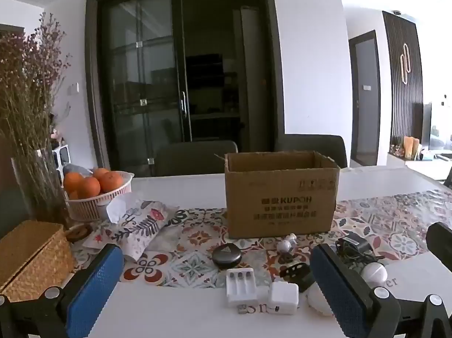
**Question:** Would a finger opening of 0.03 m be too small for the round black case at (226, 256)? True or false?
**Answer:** True.

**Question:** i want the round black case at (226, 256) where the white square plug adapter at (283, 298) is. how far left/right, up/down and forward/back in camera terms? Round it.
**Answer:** Right: 0.07 m; down: 0.03 m; back: 0.11 m.

